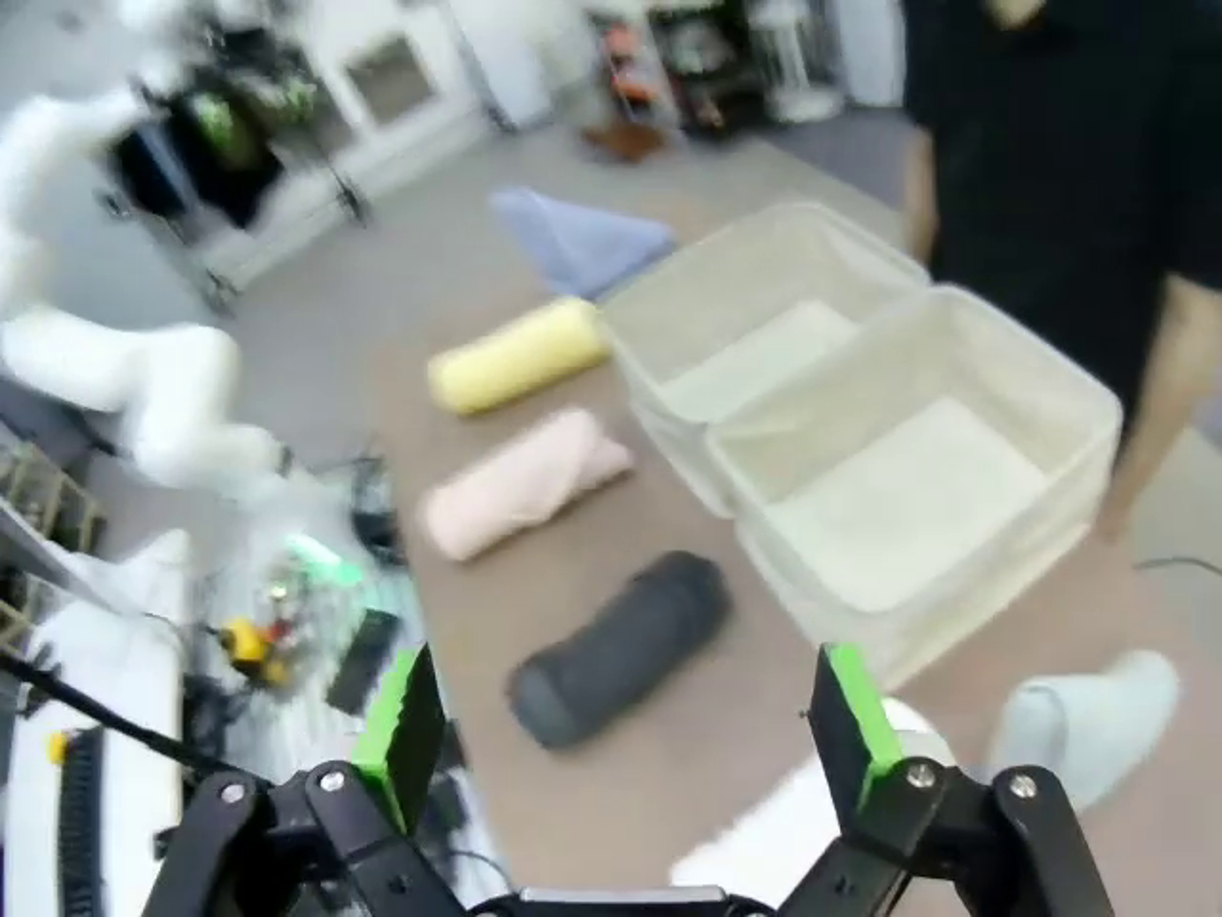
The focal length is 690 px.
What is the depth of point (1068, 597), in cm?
49.6
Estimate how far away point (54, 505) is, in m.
2.672
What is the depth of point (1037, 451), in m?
0.555
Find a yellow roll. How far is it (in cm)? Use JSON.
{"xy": [554, 342], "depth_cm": 84.1}
